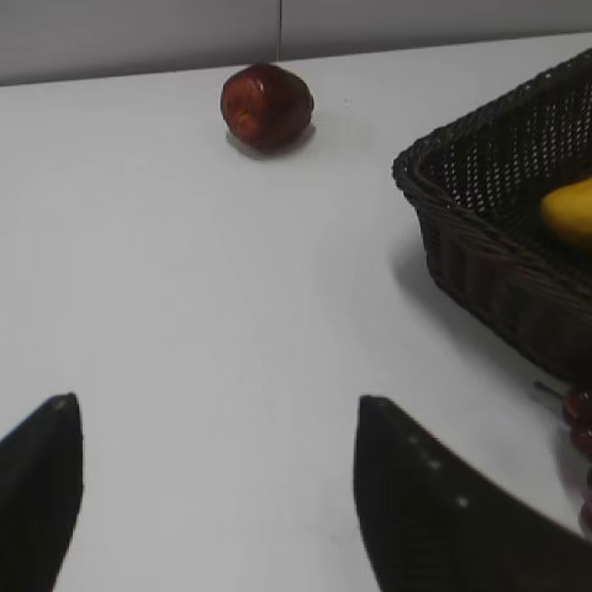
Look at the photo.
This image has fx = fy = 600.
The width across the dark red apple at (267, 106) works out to 83 mm.
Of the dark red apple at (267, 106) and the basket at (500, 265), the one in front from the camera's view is the basket.
